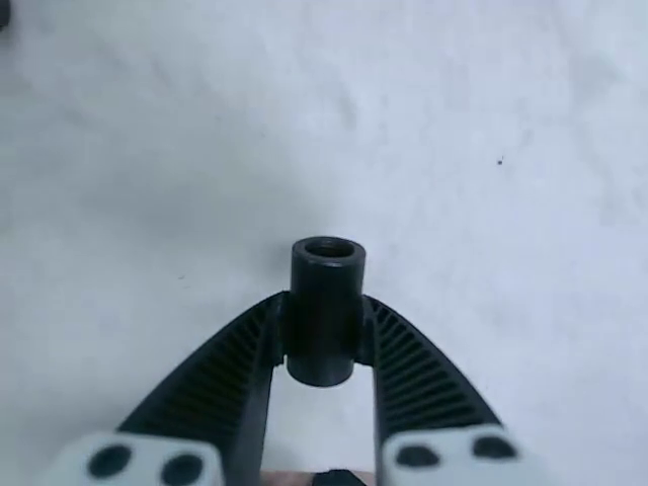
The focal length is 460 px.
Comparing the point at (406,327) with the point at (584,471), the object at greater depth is the point at (584,471).
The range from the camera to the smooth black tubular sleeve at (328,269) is 11.0 centimetres.
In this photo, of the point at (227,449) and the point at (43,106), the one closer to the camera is the point at (227,449).
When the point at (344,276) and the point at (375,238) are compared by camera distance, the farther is the point at (375,238).
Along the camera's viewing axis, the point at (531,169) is 12.7 centimetres out.
